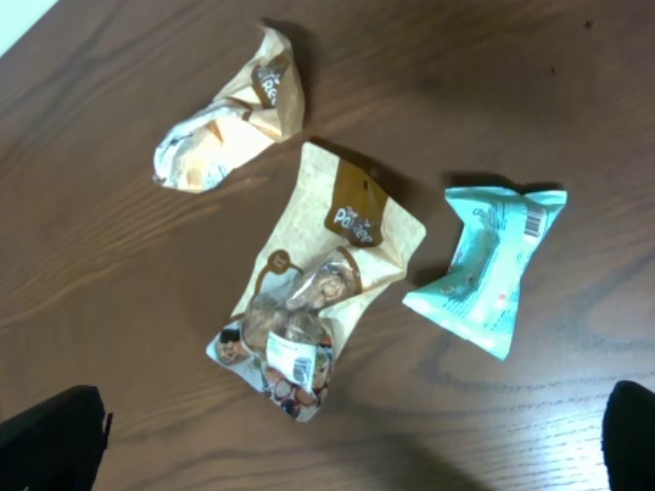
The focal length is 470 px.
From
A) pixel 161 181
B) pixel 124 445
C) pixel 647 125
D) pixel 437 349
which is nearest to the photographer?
pixel 647 125

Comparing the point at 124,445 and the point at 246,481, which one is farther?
the point at 124,445

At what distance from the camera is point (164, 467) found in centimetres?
50.7

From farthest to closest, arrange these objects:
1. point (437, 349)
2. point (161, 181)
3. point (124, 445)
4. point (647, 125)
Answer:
point (124, 445), point (161, 181), point (437, 349), point (647, 125)

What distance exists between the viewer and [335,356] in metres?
0.413

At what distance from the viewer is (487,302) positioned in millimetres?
328

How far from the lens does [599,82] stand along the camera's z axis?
337mm

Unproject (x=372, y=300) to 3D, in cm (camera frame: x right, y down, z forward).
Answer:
(3.9, 4.8, 40.7)

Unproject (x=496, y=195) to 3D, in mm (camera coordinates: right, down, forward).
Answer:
(121, -35, 334)

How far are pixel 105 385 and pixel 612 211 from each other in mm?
546

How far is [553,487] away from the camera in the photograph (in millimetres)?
348

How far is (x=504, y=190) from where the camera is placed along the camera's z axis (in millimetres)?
343

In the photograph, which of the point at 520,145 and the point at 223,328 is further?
the point at 223,328

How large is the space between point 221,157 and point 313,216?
110mm

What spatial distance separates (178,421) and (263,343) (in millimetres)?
169

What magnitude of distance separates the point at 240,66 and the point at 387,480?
0.412 metres

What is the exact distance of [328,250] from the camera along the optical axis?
41.4 cm

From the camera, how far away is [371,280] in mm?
368

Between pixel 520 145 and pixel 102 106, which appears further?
pixel 102 106

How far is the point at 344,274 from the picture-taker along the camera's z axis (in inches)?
14.94

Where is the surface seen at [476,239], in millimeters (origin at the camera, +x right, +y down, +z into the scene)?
(111, -5, 350)

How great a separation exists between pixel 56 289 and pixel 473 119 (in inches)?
20.77

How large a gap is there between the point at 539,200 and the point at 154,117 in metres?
0.402
